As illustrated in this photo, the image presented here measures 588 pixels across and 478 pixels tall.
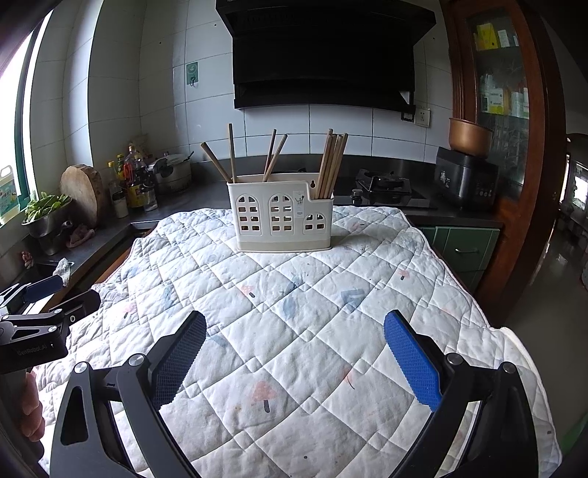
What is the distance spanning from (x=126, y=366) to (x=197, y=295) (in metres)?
0.298

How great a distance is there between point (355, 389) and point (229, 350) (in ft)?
0.509

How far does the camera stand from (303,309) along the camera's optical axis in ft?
1.035

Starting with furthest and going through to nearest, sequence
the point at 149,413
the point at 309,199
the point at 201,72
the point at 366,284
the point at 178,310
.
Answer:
the point at 201,72
the point at 309,199
the point at 366,284
the point at 178,310
the point at 149,413

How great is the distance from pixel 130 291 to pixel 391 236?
0.569 meters

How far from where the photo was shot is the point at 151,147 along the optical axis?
1053 millimetres

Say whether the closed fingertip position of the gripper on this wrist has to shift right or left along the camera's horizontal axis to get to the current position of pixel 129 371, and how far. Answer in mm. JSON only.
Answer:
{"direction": "left", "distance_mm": 61}

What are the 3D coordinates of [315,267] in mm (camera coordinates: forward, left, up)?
(401, -40, -31)

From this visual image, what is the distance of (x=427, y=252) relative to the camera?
42.9 centimetres

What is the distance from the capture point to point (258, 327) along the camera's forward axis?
0.940 ft

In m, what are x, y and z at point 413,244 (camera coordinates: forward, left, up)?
(0.456, -0.268, 0.013)

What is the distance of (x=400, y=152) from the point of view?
3.471 feet

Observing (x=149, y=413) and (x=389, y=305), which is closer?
(x=149, y=413)

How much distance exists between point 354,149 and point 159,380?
122.0 centimetres

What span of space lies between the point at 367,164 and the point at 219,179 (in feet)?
2.613

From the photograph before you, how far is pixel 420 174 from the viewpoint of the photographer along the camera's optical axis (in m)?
1.084

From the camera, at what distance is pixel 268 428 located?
16.9 cm

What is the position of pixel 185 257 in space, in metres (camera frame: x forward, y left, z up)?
(0.442, 0.229, -0.016)

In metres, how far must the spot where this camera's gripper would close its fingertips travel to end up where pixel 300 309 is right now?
0.192

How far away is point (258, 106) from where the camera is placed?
917mm

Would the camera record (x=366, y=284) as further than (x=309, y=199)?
No

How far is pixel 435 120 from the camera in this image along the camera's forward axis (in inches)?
36.83

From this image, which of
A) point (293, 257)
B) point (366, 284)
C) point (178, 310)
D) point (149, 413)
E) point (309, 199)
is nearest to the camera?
point (149, 413)

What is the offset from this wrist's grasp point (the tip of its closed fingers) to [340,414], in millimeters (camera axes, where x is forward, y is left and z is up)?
(50, -46, -128)

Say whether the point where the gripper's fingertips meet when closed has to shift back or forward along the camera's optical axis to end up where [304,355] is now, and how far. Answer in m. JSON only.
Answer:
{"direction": "forward", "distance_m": 0.119}

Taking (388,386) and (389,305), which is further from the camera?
(389,305)

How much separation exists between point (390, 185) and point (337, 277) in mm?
667
